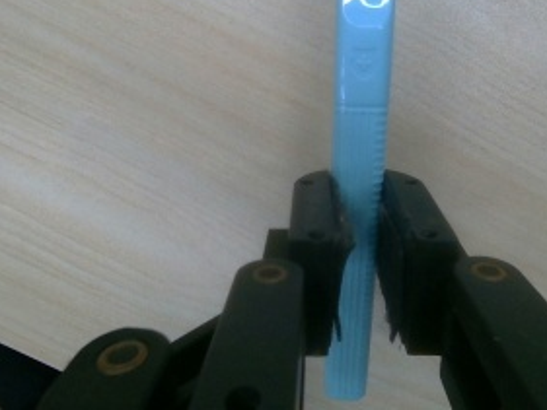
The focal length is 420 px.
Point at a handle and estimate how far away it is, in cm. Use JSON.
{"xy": [357, 206], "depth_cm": 9.5}
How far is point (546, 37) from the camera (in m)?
0.124
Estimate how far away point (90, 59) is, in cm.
13.4
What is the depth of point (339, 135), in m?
0.092
